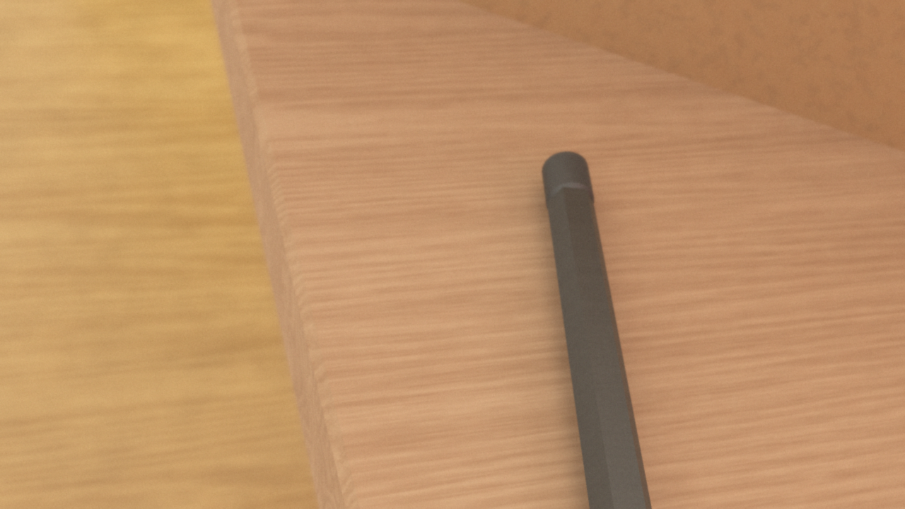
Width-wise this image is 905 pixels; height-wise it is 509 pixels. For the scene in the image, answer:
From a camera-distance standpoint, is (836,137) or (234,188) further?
(234,188)

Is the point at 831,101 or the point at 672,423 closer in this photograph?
the point at 672,423

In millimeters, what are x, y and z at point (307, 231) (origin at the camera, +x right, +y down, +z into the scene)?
(-31, -5, 240)

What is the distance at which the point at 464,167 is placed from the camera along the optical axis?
0.867ft

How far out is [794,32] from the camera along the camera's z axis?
288mm

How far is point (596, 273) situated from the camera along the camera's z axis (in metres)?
0.226

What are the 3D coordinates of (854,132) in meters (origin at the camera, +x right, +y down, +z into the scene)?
(0.106, -0.032, 0.296)

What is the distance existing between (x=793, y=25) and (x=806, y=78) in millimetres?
15

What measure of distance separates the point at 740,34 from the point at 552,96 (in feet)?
0.170

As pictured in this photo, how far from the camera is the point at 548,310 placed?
0.758 ft

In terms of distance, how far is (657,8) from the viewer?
0.983 ft

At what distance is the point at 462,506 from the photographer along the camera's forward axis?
0.629 ft

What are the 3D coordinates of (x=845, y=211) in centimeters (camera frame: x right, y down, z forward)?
(9.4, -1.0, 27.0)

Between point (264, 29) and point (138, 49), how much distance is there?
1.147 m

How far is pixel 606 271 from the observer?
0.796 ft

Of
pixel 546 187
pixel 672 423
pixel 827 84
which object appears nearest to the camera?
pixel 672 423

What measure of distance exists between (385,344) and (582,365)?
38mm

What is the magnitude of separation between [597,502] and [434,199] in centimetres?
9.0

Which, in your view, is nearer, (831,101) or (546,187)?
(546,187)

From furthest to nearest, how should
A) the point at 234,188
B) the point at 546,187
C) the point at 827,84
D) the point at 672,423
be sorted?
the point at 234,188 > the point at 827,84 > the point at 546,187 > the point at 672,423

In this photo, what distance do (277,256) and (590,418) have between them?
87mm

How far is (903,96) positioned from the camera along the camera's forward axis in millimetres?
285

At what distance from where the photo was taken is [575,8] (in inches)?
12.20
